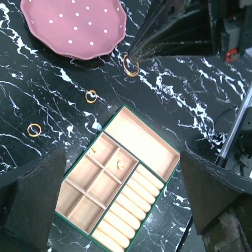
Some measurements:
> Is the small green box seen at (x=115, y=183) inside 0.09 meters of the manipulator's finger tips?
Nope
